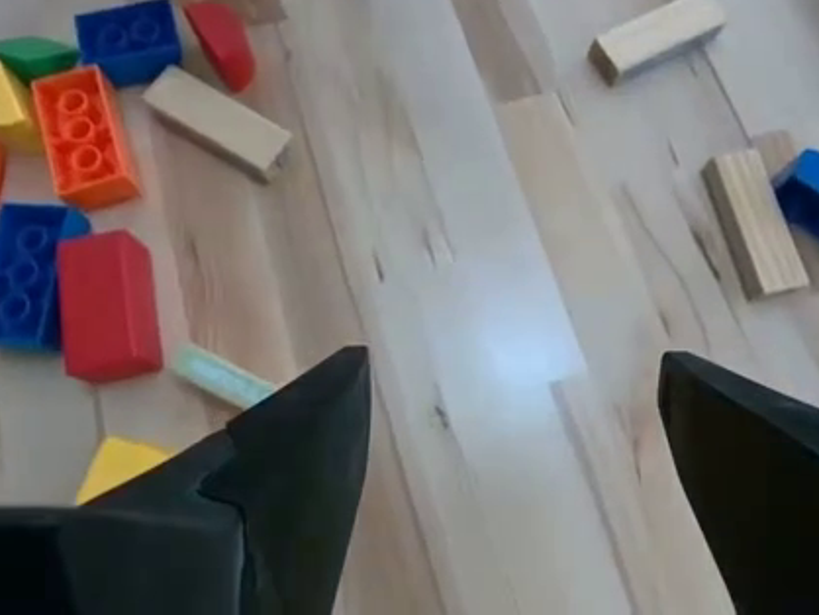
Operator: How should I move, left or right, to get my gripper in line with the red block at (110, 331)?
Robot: left
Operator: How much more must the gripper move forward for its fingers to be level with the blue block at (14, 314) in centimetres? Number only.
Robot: 15.7
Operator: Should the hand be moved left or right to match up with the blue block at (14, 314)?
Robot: left
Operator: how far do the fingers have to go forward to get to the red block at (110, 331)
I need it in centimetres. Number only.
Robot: 14.3
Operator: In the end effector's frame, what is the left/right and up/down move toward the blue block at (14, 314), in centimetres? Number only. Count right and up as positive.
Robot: -20.8, -6.2
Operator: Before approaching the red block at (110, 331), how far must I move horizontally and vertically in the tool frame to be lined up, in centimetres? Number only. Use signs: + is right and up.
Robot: -15.8, -6.3
